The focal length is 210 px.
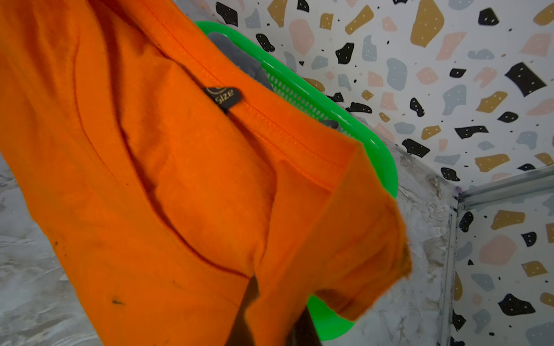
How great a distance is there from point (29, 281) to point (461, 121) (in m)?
0.668

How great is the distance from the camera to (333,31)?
381mm

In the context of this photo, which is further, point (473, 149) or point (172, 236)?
point (473, 149)

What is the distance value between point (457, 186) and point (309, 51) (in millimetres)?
444

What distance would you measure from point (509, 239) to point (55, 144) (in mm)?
650

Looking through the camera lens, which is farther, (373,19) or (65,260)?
(373,19)

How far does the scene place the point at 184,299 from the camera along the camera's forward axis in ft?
0.364

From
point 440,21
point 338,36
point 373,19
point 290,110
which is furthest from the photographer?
point 338,36

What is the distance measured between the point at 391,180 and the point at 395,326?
215 millimetres

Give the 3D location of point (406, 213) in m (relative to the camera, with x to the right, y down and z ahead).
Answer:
(0.249, 0.071, 0.419)

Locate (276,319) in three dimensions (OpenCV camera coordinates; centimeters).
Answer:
(0.0, 4.3, 7.0)

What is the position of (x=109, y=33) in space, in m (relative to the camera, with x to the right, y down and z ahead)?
(-0.091, -0.070, 0.112)

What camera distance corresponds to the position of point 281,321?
0.070 m

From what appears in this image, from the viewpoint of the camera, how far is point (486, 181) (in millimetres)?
463

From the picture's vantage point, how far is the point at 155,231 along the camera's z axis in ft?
0.365

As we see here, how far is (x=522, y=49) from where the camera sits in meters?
0.292

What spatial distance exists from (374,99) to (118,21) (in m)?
0.440

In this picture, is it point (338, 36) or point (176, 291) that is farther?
point (338, 36)

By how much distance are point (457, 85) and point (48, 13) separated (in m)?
0.492

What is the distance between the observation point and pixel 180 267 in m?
0.111

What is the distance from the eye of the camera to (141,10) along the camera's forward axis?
4.47 inches

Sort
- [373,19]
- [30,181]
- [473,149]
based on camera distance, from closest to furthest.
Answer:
1. [30,181]
2. [373,19]
3. [473,149]

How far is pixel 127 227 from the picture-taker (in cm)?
12.4
